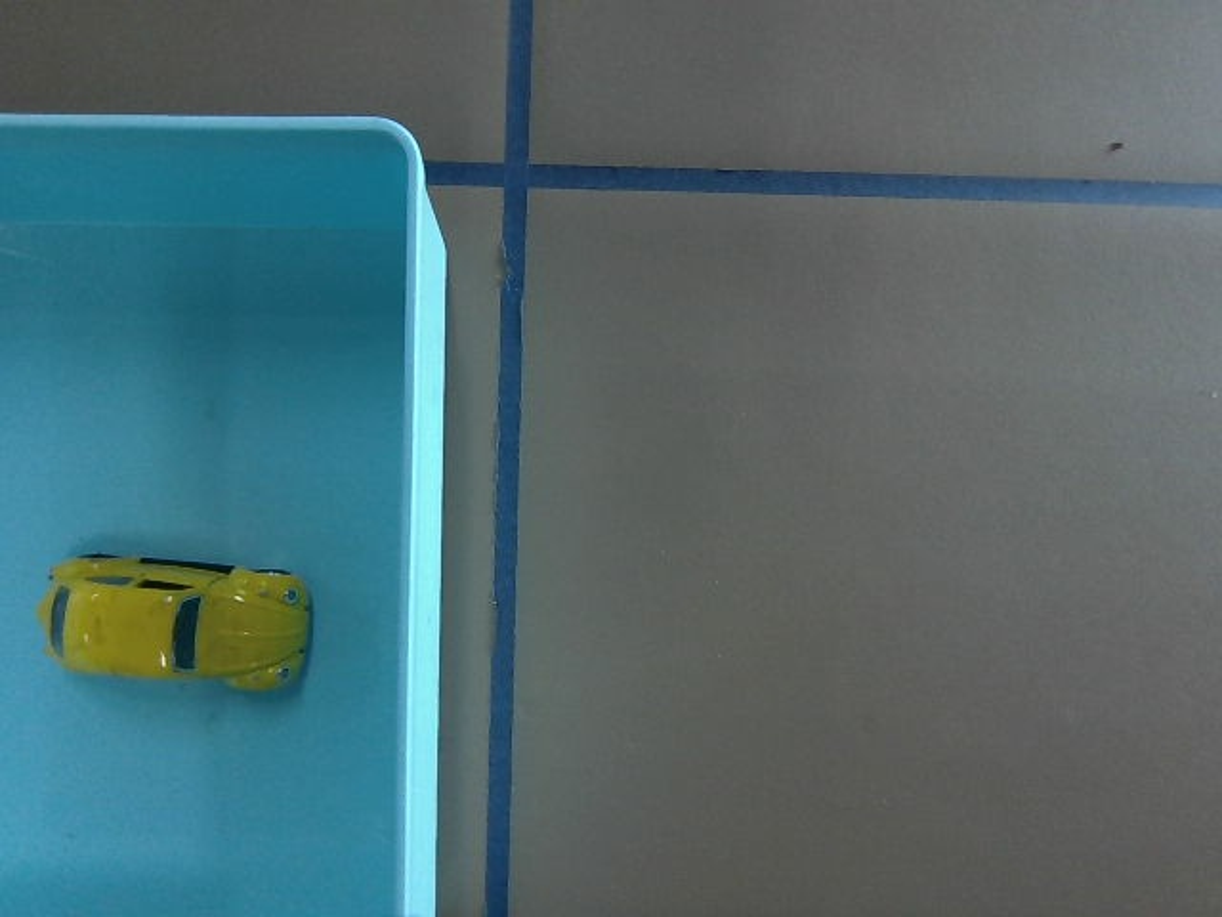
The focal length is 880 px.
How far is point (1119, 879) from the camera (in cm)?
38.6
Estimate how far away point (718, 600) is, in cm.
38.2
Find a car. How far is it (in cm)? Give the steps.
Location: (121, 616)
Edge pixels: (39, 607), (308, 634)
Size in the image = sqrt((308 - 39)^2 + (634 - 607)^2) = 270 px
Physical size ≈ 10.5 cm
Depth = focal length * physical size / size in the image = 880 * 10.5 / 270 = 34.2 cm
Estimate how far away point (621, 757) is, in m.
0.383
